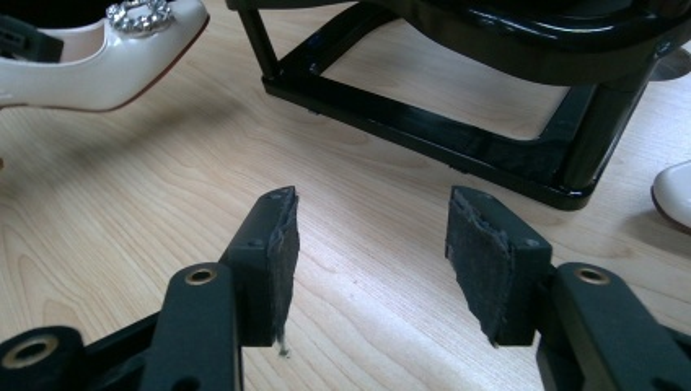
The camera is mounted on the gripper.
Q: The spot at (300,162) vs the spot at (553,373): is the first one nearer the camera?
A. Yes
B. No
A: B
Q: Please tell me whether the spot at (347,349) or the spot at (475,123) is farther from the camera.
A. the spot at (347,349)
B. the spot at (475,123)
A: B
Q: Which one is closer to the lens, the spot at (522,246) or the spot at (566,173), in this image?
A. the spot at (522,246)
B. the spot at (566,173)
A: A
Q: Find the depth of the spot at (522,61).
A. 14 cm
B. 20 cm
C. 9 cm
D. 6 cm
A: A
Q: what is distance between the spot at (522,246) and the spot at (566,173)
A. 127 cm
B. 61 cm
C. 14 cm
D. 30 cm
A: C
